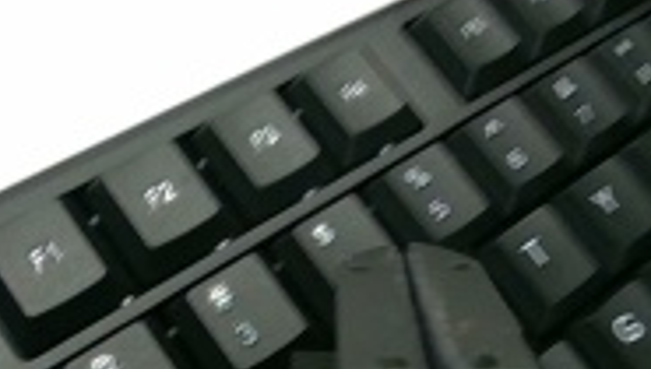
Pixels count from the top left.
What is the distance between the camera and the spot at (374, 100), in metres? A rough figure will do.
0.13 m
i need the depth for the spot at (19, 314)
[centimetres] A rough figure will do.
10 cm
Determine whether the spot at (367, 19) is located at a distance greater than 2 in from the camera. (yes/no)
yes
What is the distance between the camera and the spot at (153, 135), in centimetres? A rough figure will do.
12 cm
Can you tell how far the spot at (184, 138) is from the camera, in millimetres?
123 mm
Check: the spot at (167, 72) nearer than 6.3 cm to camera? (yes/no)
no
